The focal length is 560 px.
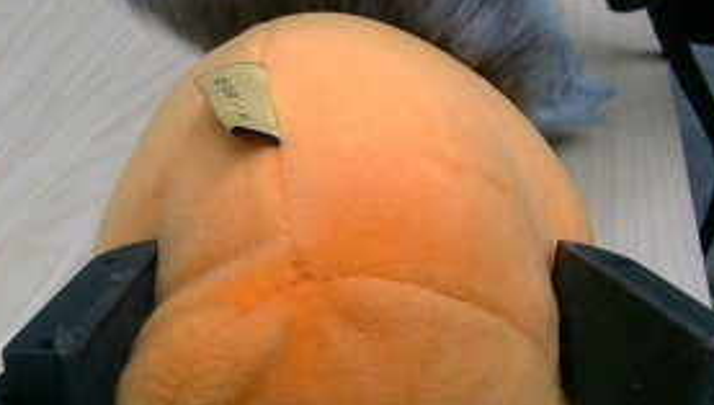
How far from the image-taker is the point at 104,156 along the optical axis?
0.813 feet

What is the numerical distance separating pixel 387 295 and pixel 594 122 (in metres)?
0.230

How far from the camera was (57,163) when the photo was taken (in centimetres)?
24.3

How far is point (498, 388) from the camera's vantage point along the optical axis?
7.6 centimetres

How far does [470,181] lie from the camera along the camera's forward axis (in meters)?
0.082

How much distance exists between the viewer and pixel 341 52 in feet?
0.304

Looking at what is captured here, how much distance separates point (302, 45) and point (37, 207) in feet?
0.596

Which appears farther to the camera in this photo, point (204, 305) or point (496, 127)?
point (496, 127)

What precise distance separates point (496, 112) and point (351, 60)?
26mm

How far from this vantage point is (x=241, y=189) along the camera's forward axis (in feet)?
0.258

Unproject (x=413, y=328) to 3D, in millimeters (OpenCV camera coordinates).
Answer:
(7, 16, 73)

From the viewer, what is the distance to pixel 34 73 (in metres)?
0.294

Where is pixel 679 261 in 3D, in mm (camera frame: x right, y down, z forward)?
(118, 22, 215)

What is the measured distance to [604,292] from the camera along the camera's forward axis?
85 mm

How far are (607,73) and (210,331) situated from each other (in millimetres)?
287

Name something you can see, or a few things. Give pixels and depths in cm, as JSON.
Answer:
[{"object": "orange plush", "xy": [341, 318], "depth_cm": 7.1}]

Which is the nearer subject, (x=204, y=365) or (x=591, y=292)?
(x=204, y=365)

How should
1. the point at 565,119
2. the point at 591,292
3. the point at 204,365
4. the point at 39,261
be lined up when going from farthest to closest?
the point at 565,119 > the point at 39,261 > the point at 591,292 > the point at 204,365
